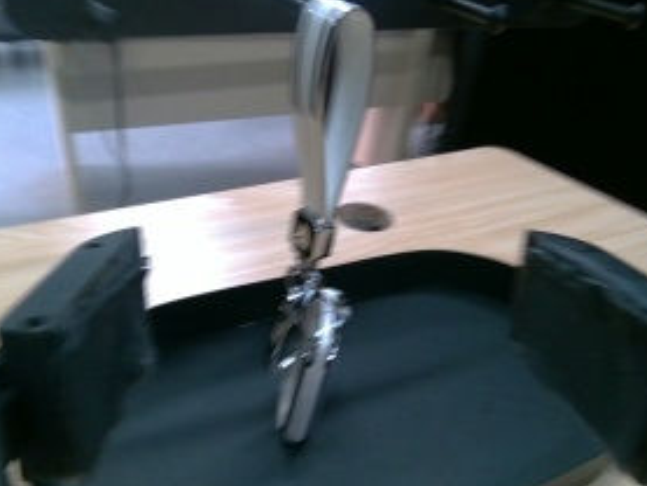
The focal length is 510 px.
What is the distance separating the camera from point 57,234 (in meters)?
0.36

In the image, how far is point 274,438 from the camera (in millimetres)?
235

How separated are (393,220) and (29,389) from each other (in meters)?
0.38

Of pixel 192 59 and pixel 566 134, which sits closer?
pixel 566 134

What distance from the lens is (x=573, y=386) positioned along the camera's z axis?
8.7 cm

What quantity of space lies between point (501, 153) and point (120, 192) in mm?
1355

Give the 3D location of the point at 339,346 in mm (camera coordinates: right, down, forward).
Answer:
(9, 60, 292)

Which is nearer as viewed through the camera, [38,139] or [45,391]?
[45,391]

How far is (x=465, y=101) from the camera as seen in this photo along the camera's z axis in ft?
4.80

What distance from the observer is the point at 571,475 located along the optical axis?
0.700ft

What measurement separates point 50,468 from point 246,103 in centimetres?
153.4

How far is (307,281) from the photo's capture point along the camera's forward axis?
206 mm

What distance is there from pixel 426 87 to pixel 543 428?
1.61 m

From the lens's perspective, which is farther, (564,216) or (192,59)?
(192,59)

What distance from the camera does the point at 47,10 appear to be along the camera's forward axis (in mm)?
148

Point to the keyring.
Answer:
(314, 241)

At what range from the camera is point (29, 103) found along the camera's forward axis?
2415mm

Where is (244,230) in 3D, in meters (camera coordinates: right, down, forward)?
(-0.063, -0.010, 0.393)
